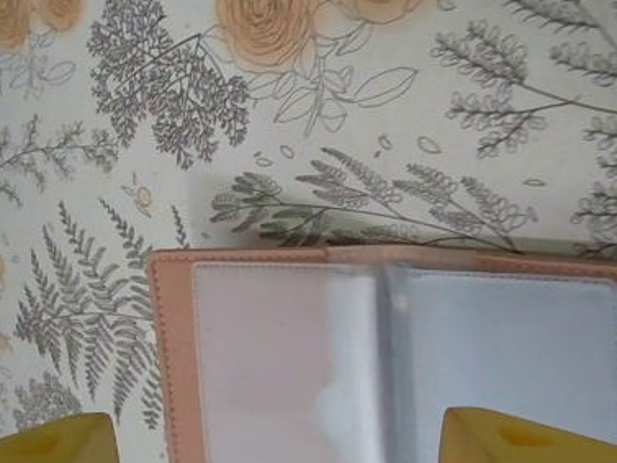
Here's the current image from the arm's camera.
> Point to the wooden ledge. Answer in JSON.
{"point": null}
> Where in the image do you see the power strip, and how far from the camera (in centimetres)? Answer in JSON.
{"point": null, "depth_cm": null}
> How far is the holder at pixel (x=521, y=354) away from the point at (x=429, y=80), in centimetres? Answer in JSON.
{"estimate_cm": 7.4}
